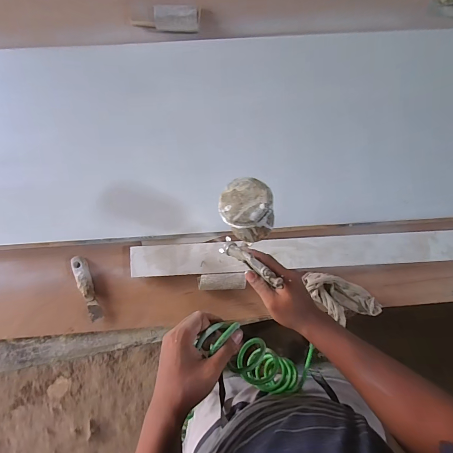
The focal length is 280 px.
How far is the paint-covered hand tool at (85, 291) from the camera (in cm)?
63.3
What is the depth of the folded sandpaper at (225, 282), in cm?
63.8
